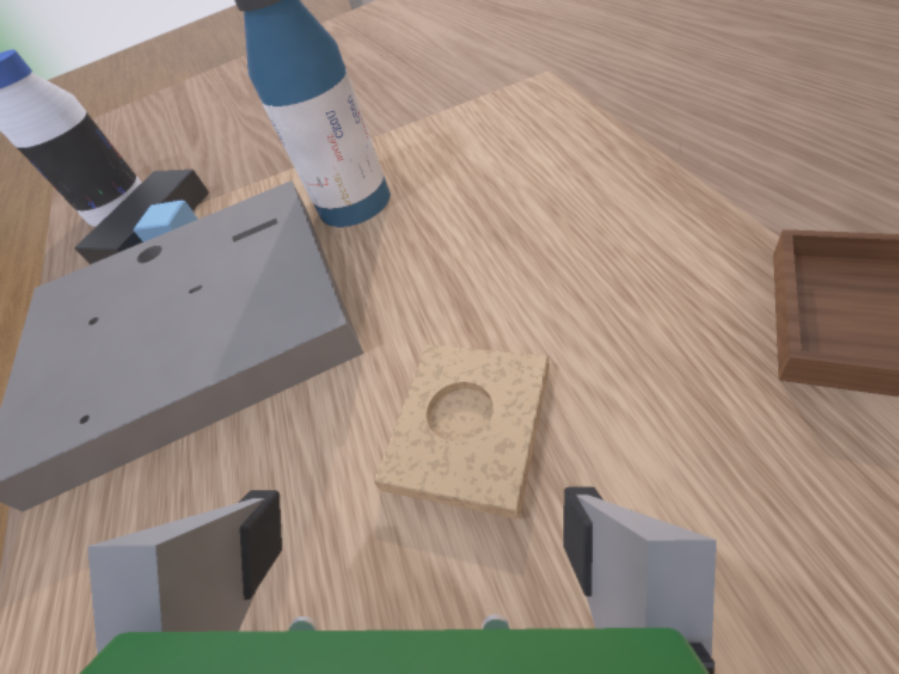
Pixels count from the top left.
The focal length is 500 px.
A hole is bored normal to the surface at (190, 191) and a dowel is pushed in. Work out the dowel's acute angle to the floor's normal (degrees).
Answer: about 90°
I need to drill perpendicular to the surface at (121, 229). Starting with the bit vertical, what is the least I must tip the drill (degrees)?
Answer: about 1°
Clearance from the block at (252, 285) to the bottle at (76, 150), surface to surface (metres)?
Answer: about 0.10 m
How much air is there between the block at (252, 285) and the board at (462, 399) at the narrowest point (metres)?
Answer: about 0.03 m
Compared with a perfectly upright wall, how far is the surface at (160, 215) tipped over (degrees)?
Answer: about 90°
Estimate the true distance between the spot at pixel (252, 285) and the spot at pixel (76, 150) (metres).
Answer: about 0.21 m
